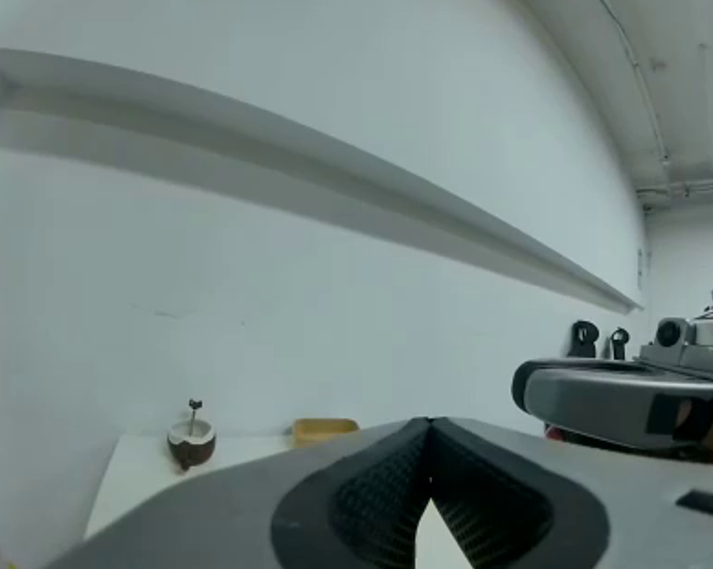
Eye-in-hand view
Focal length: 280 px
Pixel (344, 213) is farther from the camera than the knobbed stem at (195, 406) by 0.21 m.
In camera coordinates, pixel (647, 331) has a depth of 2.70 m.
The range from the camera to pixel (384, 103) is 0.68 m.
From the camera's viewpoint, the closer of the tan block at (322, 430) and pixel (559, 340) is the tan block at (322, 430).
